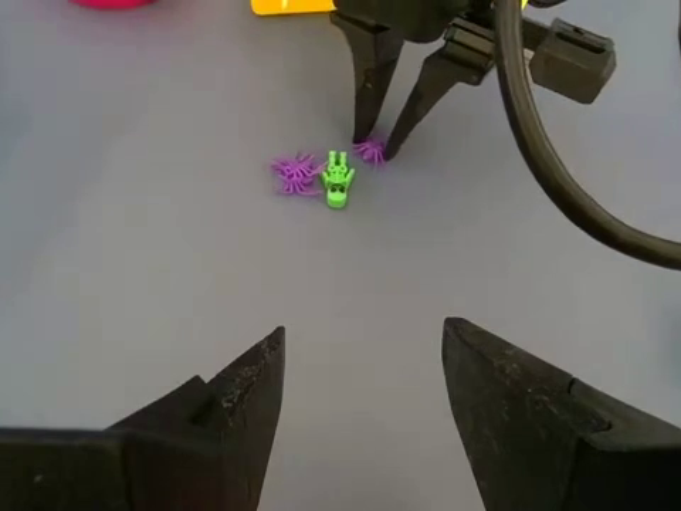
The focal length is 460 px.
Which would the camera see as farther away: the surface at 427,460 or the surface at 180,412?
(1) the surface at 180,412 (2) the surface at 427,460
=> 2
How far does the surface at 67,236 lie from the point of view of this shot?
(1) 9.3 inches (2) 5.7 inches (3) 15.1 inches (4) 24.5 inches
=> 1
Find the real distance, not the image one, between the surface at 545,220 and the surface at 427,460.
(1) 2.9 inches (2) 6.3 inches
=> 2
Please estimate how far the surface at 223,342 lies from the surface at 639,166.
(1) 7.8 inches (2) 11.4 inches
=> 2
